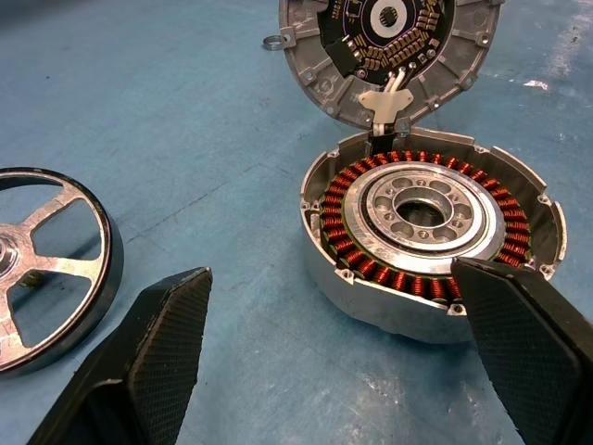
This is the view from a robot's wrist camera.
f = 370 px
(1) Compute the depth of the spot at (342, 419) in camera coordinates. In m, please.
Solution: The camera is 0.119 m from the spot at (342, 419).
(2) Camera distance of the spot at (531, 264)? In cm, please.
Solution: It's about 12.3 cm away.
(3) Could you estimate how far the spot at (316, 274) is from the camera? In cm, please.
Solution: 13.4 cm from the camera.
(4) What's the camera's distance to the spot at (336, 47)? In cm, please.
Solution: Approximately 15.2 cm.
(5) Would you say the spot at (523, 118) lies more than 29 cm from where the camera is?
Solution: No
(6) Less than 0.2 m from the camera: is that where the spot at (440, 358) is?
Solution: Yes
